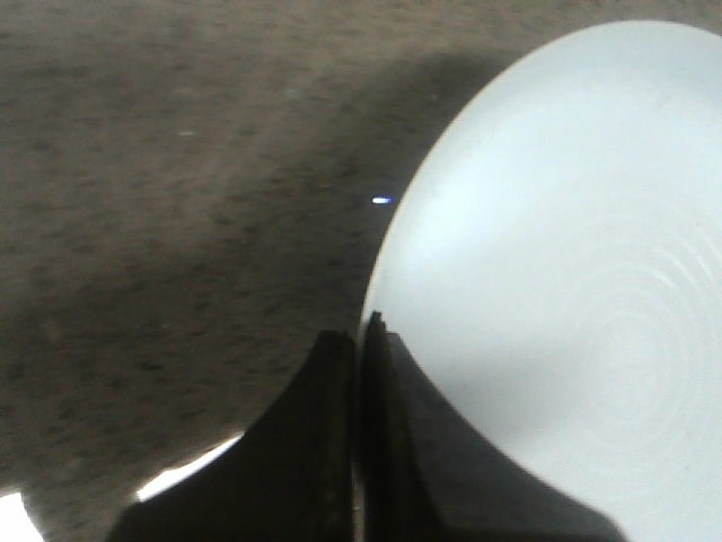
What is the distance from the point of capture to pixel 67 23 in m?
0.166

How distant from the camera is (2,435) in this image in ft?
0.485

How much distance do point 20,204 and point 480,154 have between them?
0.130m

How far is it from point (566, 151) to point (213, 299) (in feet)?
0.386

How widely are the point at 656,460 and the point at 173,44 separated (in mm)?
204

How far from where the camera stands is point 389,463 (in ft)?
0.260

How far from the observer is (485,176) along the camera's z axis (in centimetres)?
16.0

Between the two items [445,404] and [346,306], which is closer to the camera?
[445,404]

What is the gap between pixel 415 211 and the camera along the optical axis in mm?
153

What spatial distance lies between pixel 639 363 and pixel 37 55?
20.6 cm

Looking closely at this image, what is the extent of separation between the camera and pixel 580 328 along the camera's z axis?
17.3 centimetres

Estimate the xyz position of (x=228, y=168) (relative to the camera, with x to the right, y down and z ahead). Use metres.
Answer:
(-0.043, -0.025, 0.178)

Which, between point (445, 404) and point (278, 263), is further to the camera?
point (278, 263)

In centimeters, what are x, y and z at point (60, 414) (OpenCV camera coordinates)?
(-8.3, 4.6, 15.3)

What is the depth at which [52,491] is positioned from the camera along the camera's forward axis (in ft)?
0.494

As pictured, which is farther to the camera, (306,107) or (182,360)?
(306,107)

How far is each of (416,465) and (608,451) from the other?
0.133 m

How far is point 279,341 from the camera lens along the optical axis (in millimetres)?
179

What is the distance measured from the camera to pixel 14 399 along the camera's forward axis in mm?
150

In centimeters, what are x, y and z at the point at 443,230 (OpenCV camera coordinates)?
(2.3, -0.4, 15.5)

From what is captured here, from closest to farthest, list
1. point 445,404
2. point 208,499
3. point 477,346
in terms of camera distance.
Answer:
point 208,499
point 445,404
point 477,346

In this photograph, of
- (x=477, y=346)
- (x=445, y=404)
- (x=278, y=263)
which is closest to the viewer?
(x=445, y=404)

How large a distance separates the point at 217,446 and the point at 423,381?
0.096 m
